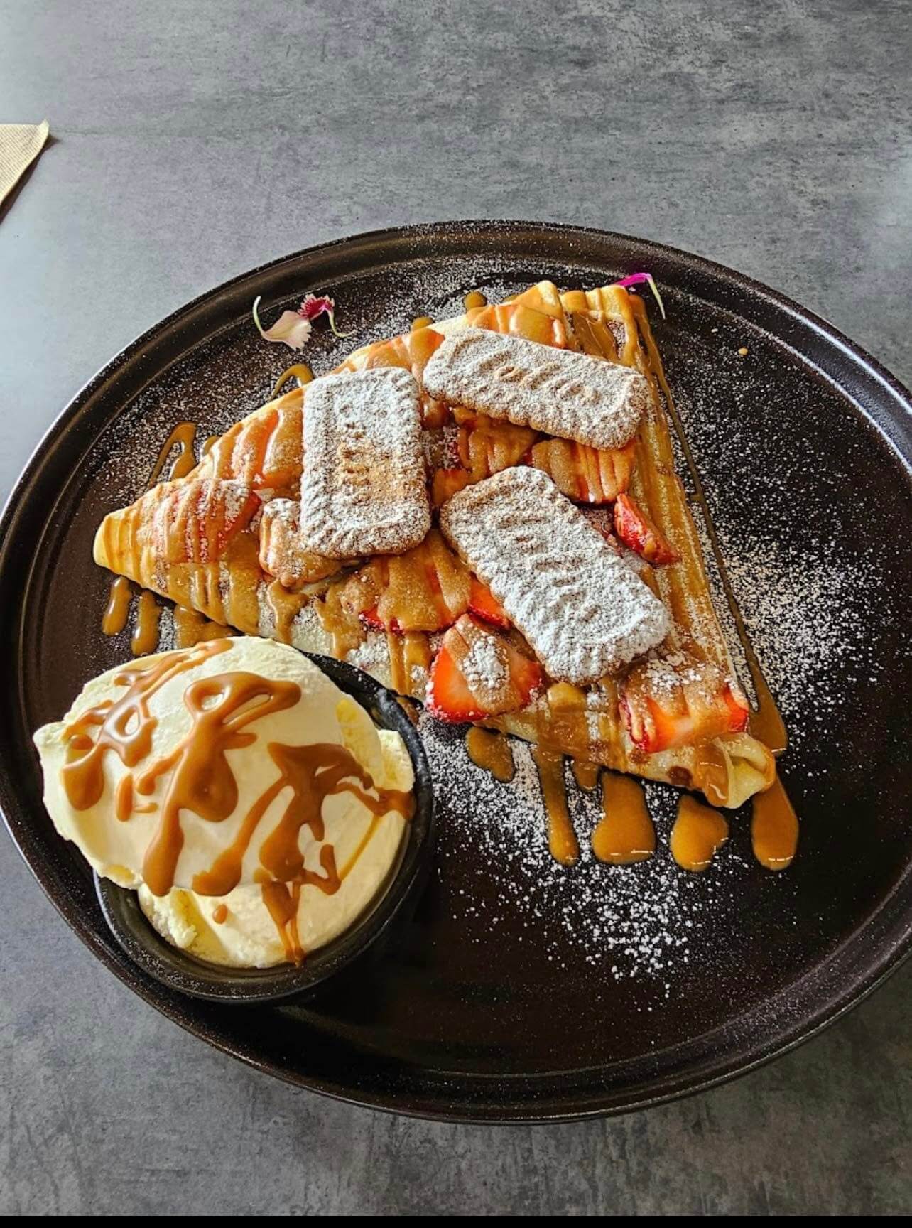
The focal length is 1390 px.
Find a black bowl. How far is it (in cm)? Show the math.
Location: (335, 949)
Edge pixels: (180, 991), (428, 767)
Apparent size = √((428 − 180)² + (991 − 767)²) = 334 px
Real size ≈ 8.4 cm
Depth = focal length × real size / apparent size = 1390 × 8.4 / 334 = 35.0 cm
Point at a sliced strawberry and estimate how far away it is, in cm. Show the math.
Location: (680, 704)
Edge pixels: (620, 705), (746, 703)
Apparent size = √((746 − 620)² + (705 − 703)²) = 126 px
Real size ≈ 3.5 cm
Depth = focal length × real size / apparent size = 1390 × 3.5 / 126 = 38.6 cm
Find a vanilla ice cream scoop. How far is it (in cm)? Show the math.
Location: (230, 785)
Edge pixels: (35, 740), (403, 821)
Apparent size = √((403 − 35)² + (821 − 740)²) = 377 px
Real size ≈ 9.2 cm
Depth = focal length × real size / apparent size = 1390 × 9.2 / 377 = 33.9 cm
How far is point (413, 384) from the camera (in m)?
0.436
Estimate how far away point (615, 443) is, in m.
0.418
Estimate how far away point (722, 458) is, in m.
0.467
